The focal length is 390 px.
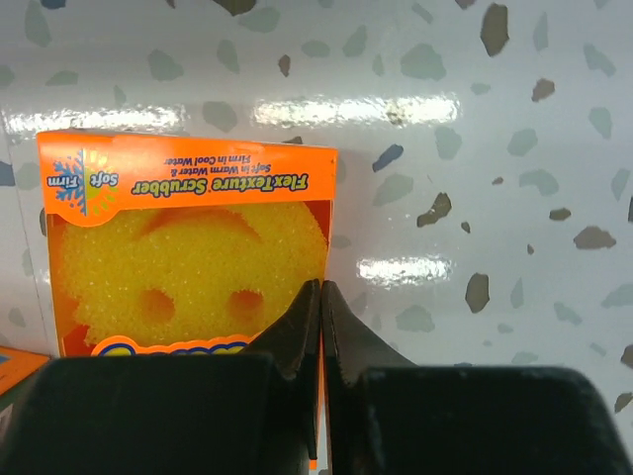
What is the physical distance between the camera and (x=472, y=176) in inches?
7.05

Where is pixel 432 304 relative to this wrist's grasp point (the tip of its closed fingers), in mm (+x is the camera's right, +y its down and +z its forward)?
(55, 12, 43)

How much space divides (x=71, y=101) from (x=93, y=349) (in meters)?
0.106

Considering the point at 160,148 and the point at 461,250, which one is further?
the point at 461,250

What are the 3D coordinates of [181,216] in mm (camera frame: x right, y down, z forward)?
(-49, -9, 134)

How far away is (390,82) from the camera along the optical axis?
169 mm

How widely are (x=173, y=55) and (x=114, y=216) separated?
7.7 cm

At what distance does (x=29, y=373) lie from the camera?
0.174 meters

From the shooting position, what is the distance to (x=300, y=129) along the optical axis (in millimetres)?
172

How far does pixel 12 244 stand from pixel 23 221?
0.043 feet

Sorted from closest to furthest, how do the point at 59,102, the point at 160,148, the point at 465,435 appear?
1. the point at 465,435
2. the point at 160,148
3. the point at 59,102

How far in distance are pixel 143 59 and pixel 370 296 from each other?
146mm

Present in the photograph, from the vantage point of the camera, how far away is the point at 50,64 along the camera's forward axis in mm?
162

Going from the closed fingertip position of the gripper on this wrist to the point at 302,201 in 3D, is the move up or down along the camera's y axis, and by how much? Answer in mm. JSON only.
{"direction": "up", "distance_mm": 33}

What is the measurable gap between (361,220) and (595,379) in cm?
15.4

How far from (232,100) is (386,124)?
0.068 metres

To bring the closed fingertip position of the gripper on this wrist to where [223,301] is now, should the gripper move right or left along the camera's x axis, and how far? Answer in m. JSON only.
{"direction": "left", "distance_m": 0.036}

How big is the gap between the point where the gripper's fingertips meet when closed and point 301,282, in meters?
0.009

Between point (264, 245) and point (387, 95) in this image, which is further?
point (387, 95)

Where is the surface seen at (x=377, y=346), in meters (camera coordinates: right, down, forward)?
(0.011, 0.022, 0.084)

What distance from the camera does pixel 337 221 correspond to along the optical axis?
18.1 cm

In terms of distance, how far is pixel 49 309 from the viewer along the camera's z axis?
0.186m

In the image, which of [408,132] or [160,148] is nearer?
[160,148]

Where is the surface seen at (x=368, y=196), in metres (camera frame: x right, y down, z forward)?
(0.020, -0.022, 0.179)

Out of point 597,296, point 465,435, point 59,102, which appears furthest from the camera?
point 597,296

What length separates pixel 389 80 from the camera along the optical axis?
0.169 meters

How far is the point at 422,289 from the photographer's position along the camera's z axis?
191 millimetres
